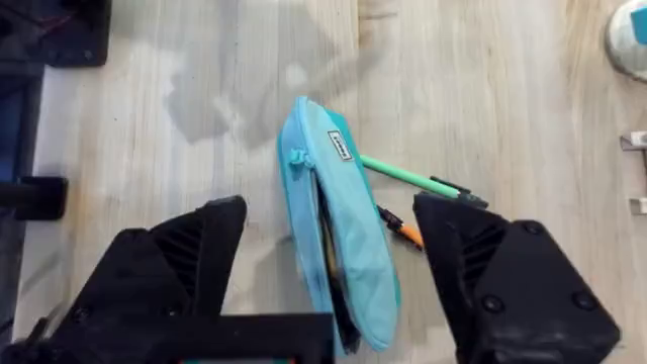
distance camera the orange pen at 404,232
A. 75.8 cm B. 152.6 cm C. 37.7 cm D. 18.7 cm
C
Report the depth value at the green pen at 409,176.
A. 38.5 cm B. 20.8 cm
A
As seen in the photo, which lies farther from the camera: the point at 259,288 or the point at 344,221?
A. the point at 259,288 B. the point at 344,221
A
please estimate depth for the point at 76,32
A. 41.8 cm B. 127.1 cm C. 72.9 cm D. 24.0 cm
A
